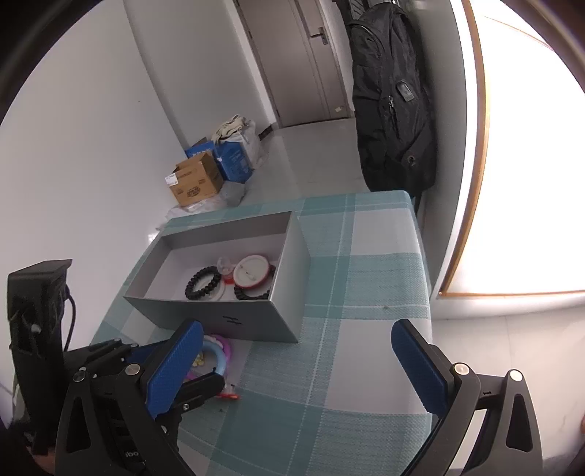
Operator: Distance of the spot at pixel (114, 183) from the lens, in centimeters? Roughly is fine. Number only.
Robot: 81
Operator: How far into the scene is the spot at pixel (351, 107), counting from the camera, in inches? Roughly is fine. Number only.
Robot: 78
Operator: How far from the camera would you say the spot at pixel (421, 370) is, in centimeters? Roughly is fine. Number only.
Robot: 7
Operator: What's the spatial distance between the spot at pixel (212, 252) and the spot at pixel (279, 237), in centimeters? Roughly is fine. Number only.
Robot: 9
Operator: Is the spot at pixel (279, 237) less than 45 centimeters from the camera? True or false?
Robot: True.
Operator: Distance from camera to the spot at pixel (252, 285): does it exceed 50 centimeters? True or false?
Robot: False.
